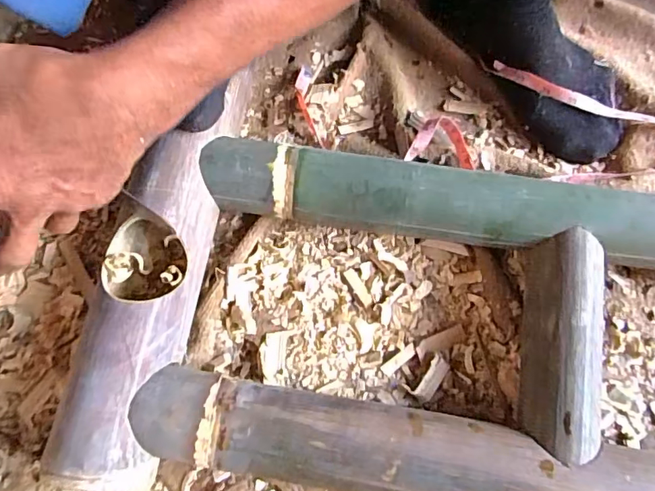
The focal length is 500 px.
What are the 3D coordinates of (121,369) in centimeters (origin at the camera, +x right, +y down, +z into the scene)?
(-14.9, 9.0, 36.0)

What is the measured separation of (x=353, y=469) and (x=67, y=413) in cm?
20.7

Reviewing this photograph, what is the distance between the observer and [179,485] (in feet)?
1.31

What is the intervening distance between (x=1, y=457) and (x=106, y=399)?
127 mm

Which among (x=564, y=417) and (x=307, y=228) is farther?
(x=307, y=228)

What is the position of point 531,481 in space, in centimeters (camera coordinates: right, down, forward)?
(13.8, 15.9, 34.0)

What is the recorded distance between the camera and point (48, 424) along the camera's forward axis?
1.356ft

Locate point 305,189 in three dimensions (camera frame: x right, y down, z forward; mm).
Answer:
(-19, -47, 411)

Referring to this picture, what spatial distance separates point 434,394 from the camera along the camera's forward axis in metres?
0.42

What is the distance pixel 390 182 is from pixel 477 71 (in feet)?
0.60

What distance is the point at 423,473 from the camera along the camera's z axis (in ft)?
1.13

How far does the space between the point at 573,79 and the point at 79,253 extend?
0.49 m

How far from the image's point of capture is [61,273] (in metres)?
0.45

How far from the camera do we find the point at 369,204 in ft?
1.34

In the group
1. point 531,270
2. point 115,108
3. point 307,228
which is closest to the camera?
point 115,108

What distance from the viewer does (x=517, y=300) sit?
434 millimetres

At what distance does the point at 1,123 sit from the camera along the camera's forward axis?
262 millimetres

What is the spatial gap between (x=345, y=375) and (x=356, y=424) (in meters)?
0.07

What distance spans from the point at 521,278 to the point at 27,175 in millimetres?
387

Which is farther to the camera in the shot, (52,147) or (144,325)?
(144,325)

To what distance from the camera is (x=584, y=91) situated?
0.47 meters

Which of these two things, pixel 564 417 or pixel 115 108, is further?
pixel 564 417

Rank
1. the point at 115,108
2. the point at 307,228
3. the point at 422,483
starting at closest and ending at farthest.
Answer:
the point at 115,108 < the point at 422,483 < the point at 307,228
